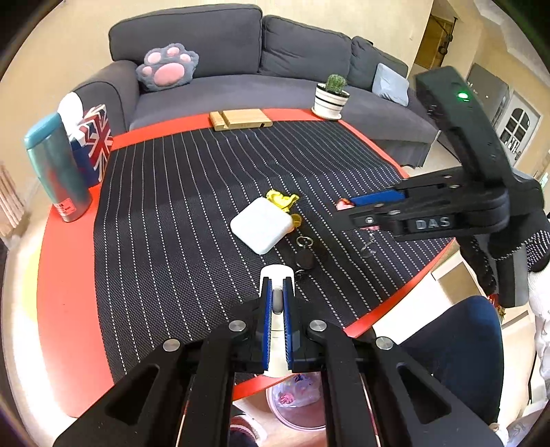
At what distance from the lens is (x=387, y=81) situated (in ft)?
3.592

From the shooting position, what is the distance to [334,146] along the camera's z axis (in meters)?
0.426

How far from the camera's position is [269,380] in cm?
15.7

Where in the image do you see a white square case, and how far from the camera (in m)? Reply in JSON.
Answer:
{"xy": [262, 224], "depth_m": 0.237}

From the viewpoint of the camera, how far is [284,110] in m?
0.518

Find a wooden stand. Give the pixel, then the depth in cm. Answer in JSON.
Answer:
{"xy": [241, 120], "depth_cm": 40.3}

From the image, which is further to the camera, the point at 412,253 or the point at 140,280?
the point at 412,253

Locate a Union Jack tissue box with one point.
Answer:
(95, 141)

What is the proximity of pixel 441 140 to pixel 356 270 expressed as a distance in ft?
11.835

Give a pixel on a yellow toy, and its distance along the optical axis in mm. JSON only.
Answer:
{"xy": [283, 200], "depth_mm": 259}

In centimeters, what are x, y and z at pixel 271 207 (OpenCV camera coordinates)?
(-0.7, -3.0, 24.9)

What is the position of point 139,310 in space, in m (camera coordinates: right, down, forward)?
(-0.139, 0.078, 0.170)

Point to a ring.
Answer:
(303, 256)

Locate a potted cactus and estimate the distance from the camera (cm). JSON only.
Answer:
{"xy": [331, 96], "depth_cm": 45.7}

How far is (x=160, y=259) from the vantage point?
20.8 cm

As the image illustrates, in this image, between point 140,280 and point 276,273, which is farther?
point 140,280

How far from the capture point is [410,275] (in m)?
0.253

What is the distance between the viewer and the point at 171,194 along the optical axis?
0.264 meters

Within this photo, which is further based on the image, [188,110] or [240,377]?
[188,110]

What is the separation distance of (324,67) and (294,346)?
4.741ft

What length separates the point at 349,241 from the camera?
271 mm

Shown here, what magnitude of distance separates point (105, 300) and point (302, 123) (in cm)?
52.4

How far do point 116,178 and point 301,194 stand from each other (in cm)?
30.8
